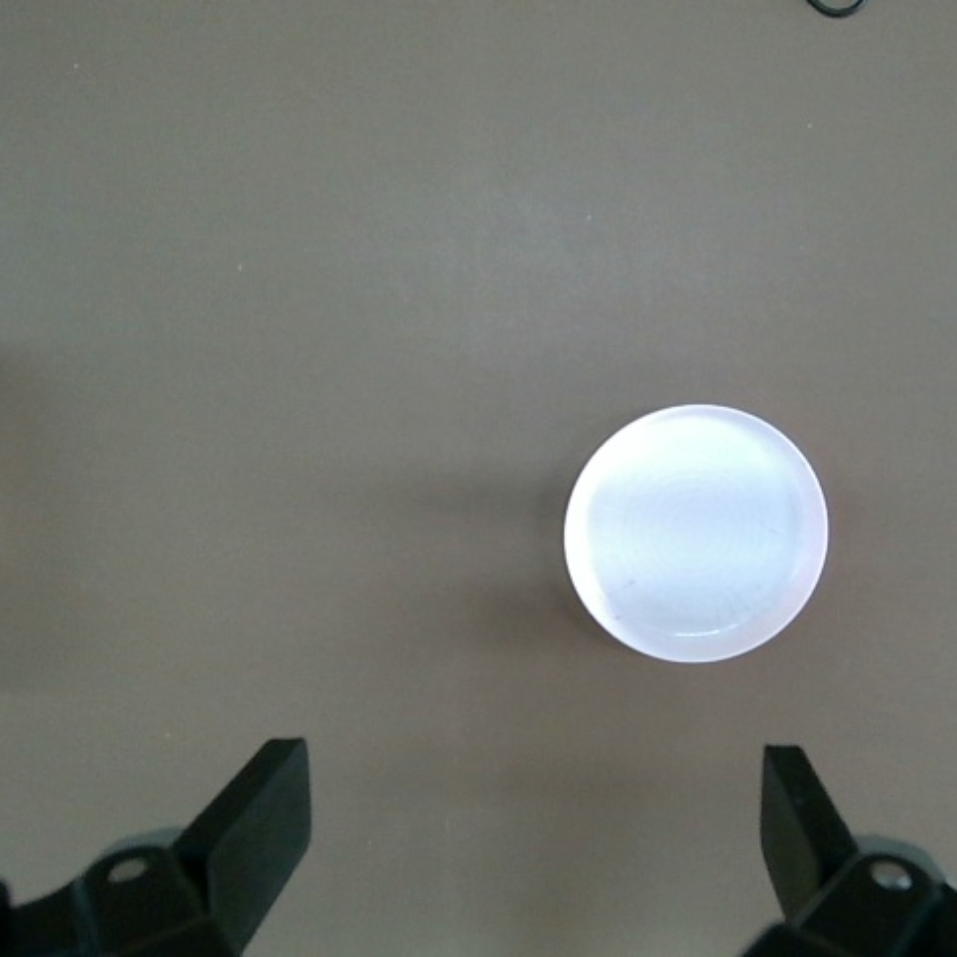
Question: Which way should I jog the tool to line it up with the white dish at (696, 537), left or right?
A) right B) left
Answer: A) right

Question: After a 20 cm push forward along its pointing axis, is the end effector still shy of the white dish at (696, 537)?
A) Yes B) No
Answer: A) Yes

